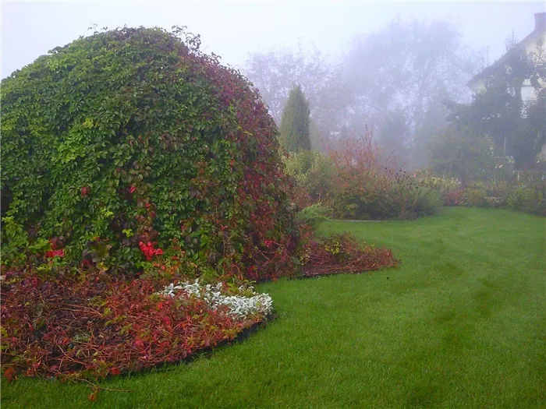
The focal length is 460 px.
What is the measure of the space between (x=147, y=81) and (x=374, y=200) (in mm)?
7703

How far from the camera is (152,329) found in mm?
3309

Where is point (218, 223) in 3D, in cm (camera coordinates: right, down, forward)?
(-59, 21, 493)

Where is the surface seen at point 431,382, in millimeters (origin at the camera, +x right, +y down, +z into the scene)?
(1027, 1156, 2998)

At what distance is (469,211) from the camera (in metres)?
13.3

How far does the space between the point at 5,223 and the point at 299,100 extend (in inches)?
478

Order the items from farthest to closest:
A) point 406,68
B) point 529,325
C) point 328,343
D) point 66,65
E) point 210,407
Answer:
point 406,68
point 66,65
point 529,325
point 328,343
point 210,407

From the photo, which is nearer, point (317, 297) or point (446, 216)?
point (317, 297)

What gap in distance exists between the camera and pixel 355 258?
6137 mm

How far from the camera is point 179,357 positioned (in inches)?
122

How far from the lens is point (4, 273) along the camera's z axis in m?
4.12

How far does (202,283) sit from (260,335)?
97 centimetres

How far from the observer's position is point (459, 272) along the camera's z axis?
19.7ft

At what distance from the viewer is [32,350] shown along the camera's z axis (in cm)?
296

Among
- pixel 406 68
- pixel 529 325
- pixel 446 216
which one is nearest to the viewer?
pixel 529 325

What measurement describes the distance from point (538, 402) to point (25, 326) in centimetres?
338

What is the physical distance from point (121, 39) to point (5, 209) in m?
2.34

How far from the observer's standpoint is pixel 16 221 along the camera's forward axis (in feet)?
15.1

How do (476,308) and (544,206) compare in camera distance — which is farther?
(544,206)

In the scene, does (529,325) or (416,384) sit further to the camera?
(529,325)

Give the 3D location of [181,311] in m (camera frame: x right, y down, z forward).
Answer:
(-0.71, 0.83, 3.58)

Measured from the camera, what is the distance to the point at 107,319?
11.3 feet

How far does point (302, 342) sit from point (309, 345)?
0.07 metres
